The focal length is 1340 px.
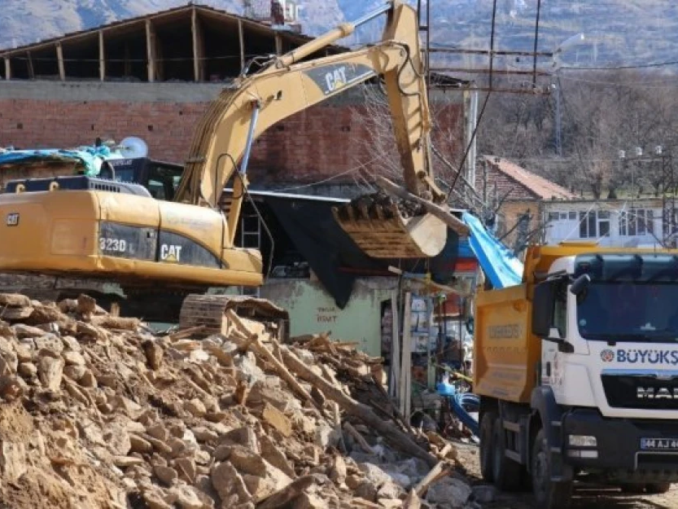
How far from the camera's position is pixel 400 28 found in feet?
71.0

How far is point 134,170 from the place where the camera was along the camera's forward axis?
80.4 feet

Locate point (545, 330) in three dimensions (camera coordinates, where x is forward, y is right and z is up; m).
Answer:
(14.10, 2.18, -0.80)

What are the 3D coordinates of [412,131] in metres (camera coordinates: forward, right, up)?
(21.18, 1.16, 1.94)

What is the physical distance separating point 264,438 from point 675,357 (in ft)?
13.9

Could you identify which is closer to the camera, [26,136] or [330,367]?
[330,367]

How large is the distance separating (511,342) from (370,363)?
4.11 metres

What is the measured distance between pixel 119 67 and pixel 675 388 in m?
25.1

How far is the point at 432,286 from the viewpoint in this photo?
22505 millimetres

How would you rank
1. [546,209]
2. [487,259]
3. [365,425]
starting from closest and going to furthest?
1. [365,425]
2. [487,259]
3. [546,209]

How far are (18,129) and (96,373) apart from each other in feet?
73.3

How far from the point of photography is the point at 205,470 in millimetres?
11782

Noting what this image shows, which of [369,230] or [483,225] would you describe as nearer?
[369,230]

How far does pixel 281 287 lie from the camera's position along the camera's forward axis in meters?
24.8

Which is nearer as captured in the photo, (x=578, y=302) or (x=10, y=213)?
(x=578, y=302)

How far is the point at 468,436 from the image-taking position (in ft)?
74.7

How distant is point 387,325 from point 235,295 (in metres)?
5.54

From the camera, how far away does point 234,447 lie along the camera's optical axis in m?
12.1

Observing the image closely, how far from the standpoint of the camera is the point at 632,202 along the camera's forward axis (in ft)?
183

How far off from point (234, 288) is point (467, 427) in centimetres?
463

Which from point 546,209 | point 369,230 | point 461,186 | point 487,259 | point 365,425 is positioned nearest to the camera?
point 365,425

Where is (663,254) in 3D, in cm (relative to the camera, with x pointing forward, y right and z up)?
(1424, 346, 0)

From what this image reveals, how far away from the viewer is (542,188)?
58.9 meters
